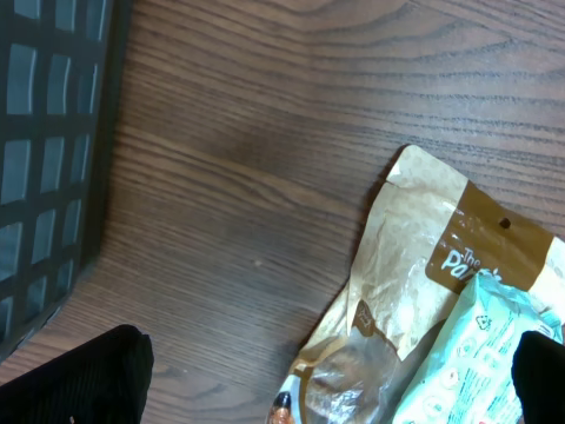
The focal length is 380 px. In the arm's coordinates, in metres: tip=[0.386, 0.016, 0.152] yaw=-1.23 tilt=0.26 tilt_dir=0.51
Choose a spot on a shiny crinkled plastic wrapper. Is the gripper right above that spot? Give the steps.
Shiny crinkled plastic wrapper: pixel (441, 234)
Where the gripper would land: (336, 217)
Gap right in the picture ≈ 0.062 m
Gap up in the picture ≈ -0.003 m
Picture right, in the arm's axes = (cos(yaw), sin(yaw)) = (cos(-1.23), sin(-1.23)) = (0.334, -0.942)
Picture up, in the arm's axes = (-sin(yaw), cos(yaw)) = (0.942, 0.334)
Move = gap right × picture right + gap up × picture up = 0.062 × (0.334, -0.942) + (-0.003) × (0.942, 0.334) = (0.018, -0.059) m
Goal = tip + move = (0.386, 0.016) + (0.018, -0.059) = (0.404, -0.043) m
Length of the move = √(0.018² + (-0.059)²) = 0.062 m
Lined up (within 0.02 m)? 0.062 ≥ 0.02, so no
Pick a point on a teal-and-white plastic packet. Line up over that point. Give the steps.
Teal-and-white plastic packet: pixel (460, 389)
Where the gripper would land: (336, 217)
Gap right in the picture ≈ 0.072 m
Gap up in the picture ≈ -0.087 m
Picture right, in the arm's axes = (cos(yaw), sin(yaw)) = (cos(-1.23), sin(-1.23)) = (0.334, -0.942)
Picture up, in the arm's axes = (-sin(yaw), cos(yaw)) = (0.942, 0.334)
Move = gap right × picture right + gap up × picture up = 0.072 × (0.334, -0.942) + (-0.087) × (0.942, 0.334) = (-0.058, -0.097) m
Goal = tip + move = (0.386, 0.016) + (-0.058, -0.097) = (0.328, -0.081) m
Length of the move = √((-0.058)² + (-0.097)²) = 0.113 m
Lined up already (within 0.02 m)? 0.113 ≥ 0.02, so no
